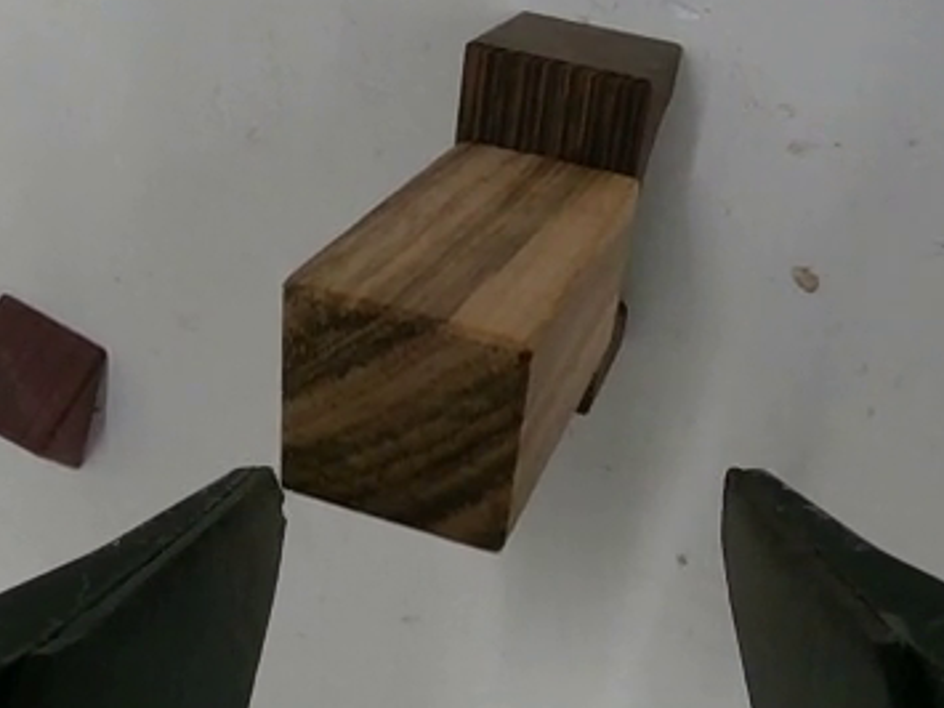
With the camera unmoved, the horizontal direction the dark reddish-brown block near (27,376) must move in to be centred is right.
For the dark reddish-brown block near (27,376) to get to the dark brown block near (559,89), it must be dragged across the image to the right.
Vertical direction of the dark reddish-brown block near (27,376) from the dark brown block near (559,89) in the frame: down
the dark reddish-brown block near (27,376) is the destination; in depth from the camera, the dark brown block near (559,89) goes farther
